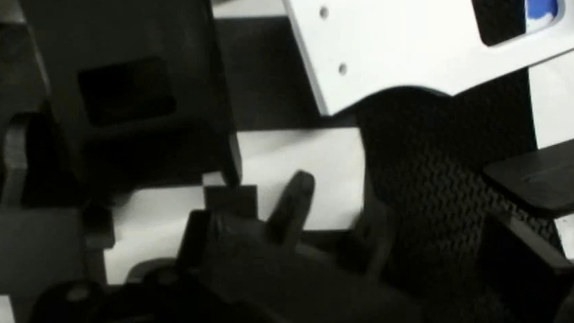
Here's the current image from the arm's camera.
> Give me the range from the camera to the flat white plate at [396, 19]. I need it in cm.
16.2 cm.
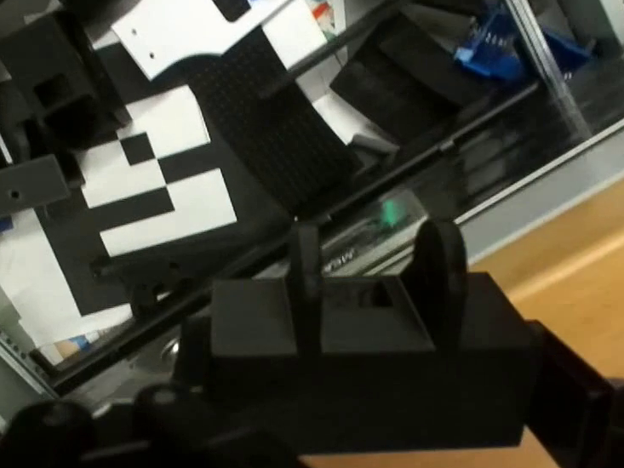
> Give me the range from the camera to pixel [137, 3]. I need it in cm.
40.5 cm.
